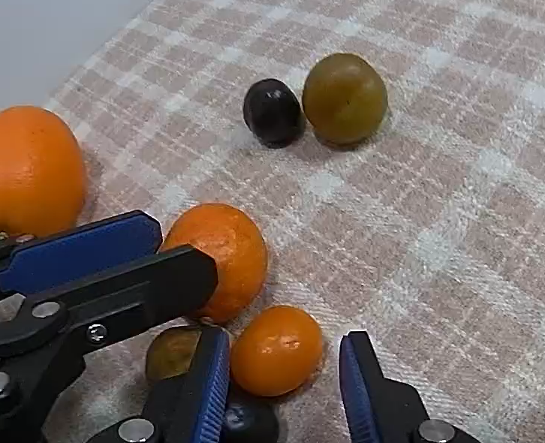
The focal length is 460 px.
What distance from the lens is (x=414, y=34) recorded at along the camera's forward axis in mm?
195

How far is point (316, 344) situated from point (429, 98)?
108mm

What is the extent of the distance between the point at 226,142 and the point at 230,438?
0.13 metres

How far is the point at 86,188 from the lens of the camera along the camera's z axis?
206 millimetres

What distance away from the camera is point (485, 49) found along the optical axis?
0.576 ft

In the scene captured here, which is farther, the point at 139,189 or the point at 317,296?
the point at 139,189

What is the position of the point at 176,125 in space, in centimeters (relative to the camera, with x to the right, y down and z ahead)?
(-4.7, -4.7, 21.8)

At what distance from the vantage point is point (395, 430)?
0.264ft

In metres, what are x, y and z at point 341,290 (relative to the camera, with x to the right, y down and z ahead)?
(0.023, 0.022, 0.149)

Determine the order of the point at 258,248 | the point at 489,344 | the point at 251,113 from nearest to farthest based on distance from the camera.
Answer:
the point at 489,344 → the point at 258,248 → the point at 251,113

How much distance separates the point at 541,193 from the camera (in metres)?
0.14

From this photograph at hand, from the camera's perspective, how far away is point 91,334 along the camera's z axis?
103mm

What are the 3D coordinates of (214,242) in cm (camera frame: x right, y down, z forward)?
(-1.8, 0.6, 14.0)

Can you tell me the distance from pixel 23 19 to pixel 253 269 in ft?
0.80

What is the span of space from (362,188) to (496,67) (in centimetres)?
8.0

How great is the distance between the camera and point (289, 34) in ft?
0.74

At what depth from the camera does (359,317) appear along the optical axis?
0.465ft

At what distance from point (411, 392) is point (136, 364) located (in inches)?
4.08

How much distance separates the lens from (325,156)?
0.18m

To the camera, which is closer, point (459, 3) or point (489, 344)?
point (489, 344)

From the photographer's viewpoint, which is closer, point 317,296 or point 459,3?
point 317,296

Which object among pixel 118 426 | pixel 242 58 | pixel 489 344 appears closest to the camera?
pixel 118 426
